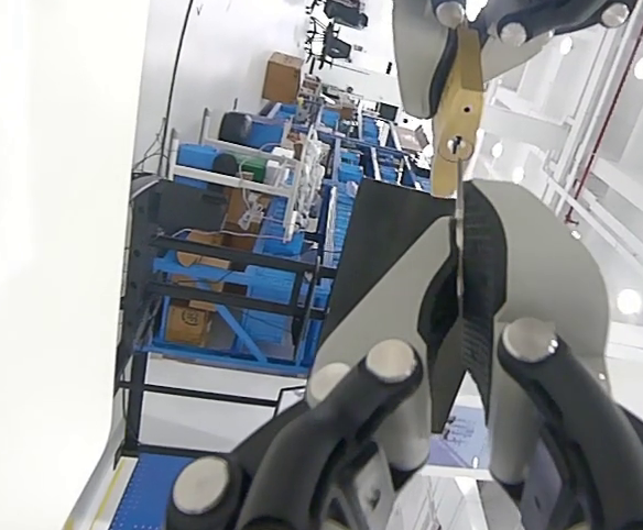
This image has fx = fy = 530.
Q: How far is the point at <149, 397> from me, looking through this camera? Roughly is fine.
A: 3.8 m.
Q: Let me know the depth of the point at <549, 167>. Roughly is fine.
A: 5.1 m.
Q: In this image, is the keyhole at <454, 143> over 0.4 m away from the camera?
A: No.
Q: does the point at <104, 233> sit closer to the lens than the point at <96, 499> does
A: Yes.
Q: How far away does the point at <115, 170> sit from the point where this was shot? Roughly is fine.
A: 0.5 m.
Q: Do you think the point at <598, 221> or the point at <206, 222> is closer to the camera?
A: The point at <206, 222>.
